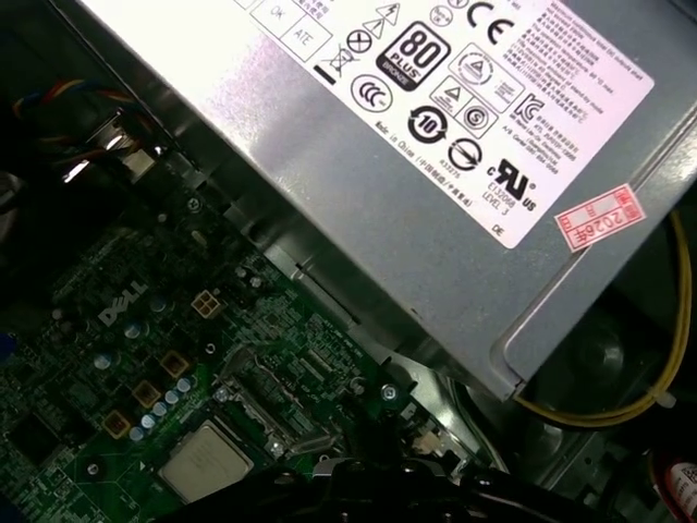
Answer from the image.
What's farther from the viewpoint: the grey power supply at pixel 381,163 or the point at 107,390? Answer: the point at 107,390
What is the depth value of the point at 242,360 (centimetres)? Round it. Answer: about 21 cm
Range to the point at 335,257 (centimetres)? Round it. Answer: about 8 cm
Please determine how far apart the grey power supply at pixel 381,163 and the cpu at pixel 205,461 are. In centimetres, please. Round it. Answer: about 17 cm
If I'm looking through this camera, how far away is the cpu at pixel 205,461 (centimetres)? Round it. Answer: about 19 cm
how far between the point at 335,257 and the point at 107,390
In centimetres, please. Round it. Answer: about 17 cm
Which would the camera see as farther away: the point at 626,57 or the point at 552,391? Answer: the point at 552,391
